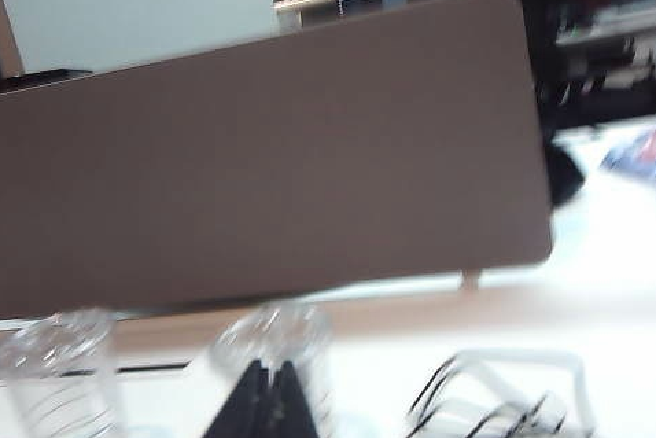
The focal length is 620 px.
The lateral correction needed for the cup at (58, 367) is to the left.
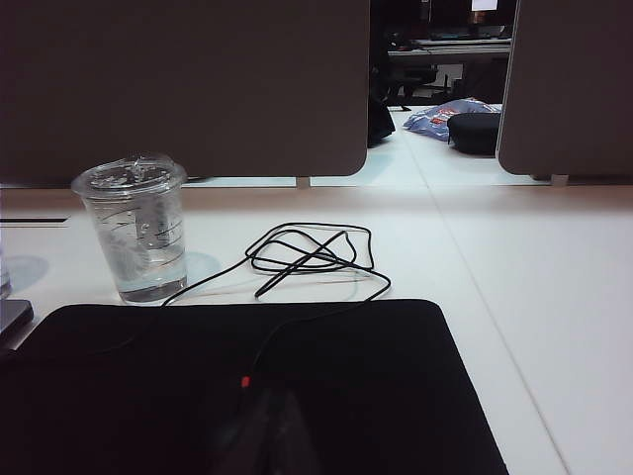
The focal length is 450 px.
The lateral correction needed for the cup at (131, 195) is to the left.
